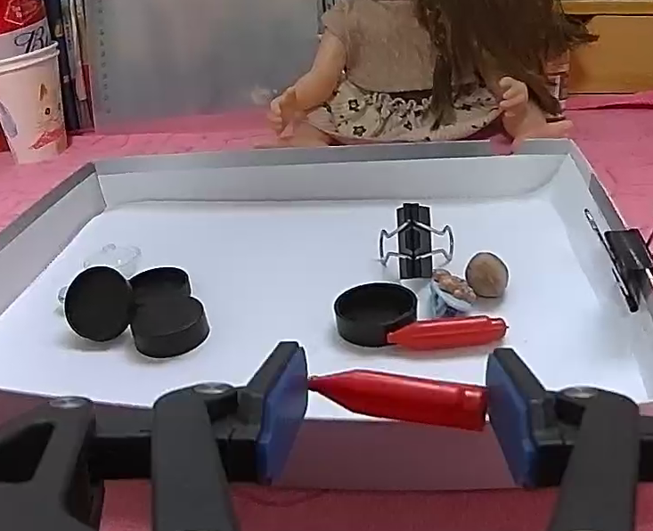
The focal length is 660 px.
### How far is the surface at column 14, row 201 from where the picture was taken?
Roughly 47.3 cm.

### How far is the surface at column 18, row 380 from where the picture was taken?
Roughly 26.6 cm.

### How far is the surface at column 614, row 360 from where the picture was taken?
Roughly 23.3 cm.

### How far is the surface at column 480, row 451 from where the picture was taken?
Roughly 18.2 cm.

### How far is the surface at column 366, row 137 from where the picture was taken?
Roughly 48.6 cm.

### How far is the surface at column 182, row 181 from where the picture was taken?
Roughly 41.0 cm.

